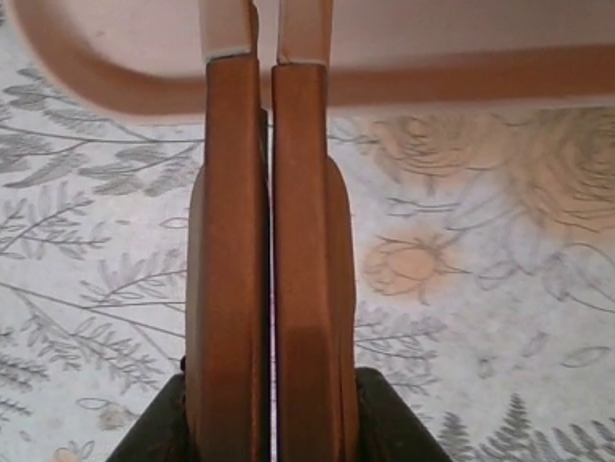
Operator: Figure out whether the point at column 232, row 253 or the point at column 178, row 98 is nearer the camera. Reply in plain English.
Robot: Weighing the point at column 178, row 98 against the point at column 232, row 253 for camera distance, the nearer is the point at column 232, row 253.
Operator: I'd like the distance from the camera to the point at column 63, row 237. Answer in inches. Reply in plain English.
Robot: Measured from the camera, the point at column 63, row 237 is 7.1 inches away.
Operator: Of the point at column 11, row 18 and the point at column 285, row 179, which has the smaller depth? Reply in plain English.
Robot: Of the point at column 285, row 179 and the point at column 11, row 18, the one nearer the lens is the point at column 285, row 179.
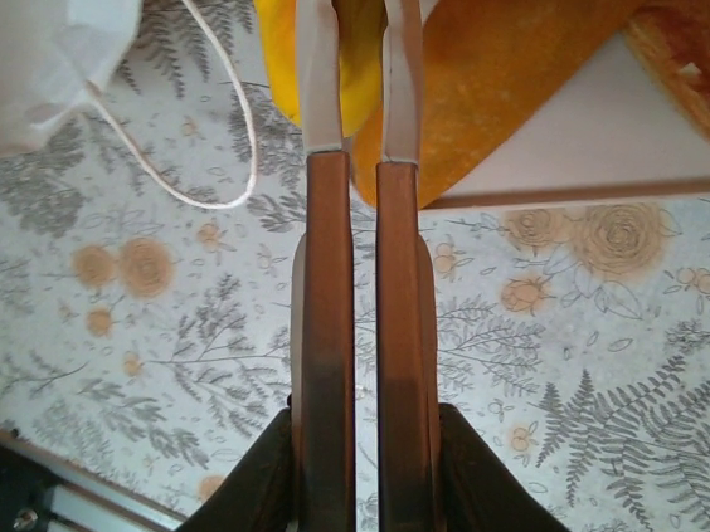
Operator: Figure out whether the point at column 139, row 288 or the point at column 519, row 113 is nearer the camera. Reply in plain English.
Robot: Weighing the point at column 519, row 113 against the point at column 139, row 288 for camera distance, the nearer is the point at column 519, row 113.
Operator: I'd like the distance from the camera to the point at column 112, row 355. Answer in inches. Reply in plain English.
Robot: Measured from the camera, the point at column 112, row 355 is 13.1 inches away.
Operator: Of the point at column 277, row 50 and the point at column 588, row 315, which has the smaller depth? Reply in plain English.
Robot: Of the point at column 588, row 315 and the point at column 277, row 50, the one nearer the lens is the point at column 277, row 50.
